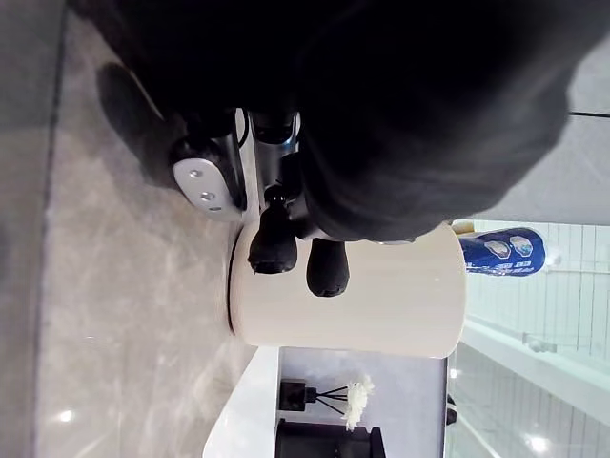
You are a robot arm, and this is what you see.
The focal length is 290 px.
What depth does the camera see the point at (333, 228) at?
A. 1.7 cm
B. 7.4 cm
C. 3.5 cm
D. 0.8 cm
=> B.
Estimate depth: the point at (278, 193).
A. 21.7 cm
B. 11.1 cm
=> B.
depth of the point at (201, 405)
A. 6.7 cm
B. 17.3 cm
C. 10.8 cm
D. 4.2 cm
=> C.
